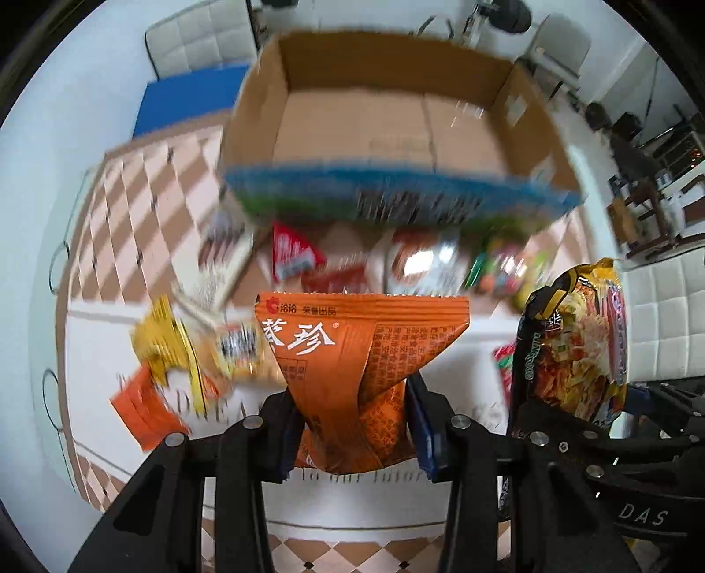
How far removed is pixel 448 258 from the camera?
0.257 meters

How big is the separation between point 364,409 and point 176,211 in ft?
1.040

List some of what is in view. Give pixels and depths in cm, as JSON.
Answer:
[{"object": "open cardboard box", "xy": [388, 115], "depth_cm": 28.9}, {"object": "orange packet", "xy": [353, 375], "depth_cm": 8.4}]

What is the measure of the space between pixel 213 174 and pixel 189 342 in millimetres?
202

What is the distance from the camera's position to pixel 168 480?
0.150ft

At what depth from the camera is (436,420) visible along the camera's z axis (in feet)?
0.256

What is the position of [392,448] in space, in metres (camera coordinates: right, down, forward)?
(0.015, 0.058, 0.093)

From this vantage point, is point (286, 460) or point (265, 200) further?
point (265, 200)

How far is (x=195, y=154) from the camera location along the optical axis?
28.3 centimetres

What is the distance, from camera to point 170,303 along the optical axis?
0.244 metres

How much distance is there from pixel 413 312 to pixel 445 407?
3.5cm

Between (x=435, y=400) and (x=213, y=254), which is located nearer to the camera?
(x=435, y=400)

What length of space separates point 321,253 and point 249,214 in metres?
0.082

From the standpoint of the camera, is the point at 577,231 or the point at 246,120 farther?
the point at 577,231

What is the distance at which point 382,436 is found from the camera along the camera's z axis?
92mm

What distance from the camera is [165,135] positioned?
0.963ft

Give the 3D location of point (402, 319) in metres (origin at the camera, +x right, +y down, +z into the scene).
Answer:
(0.016, 0.007, 0.089)

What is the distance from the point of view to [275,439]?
0.232 feet
